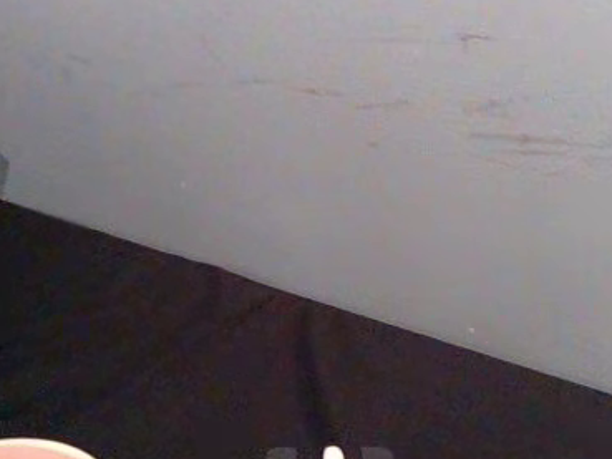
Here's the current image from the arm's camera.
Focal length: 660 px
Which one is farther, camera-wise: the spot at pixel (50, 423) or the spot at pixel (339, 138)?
the spot at pixel (339, 138)
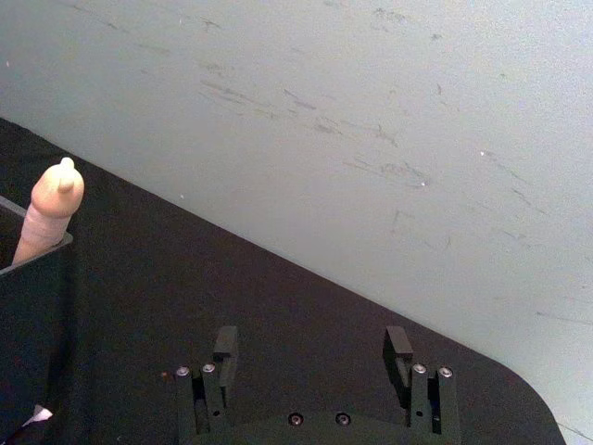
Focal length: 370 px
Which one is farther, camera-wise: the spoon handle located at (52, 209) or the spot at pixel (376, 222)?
the spot at pixel (376, 222)
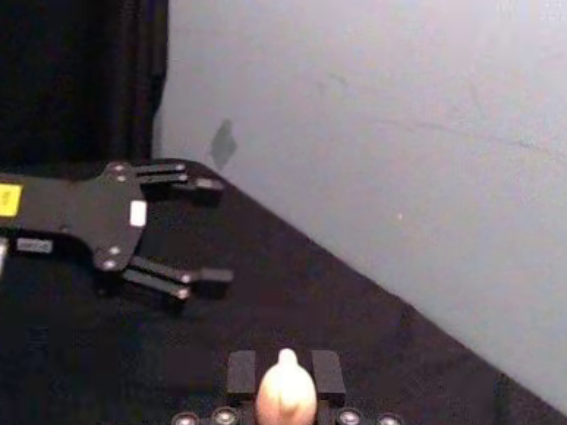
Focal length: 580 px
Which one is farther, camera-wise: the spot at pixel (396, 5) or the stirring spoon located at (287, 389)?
the spot at pixel (396, 5)
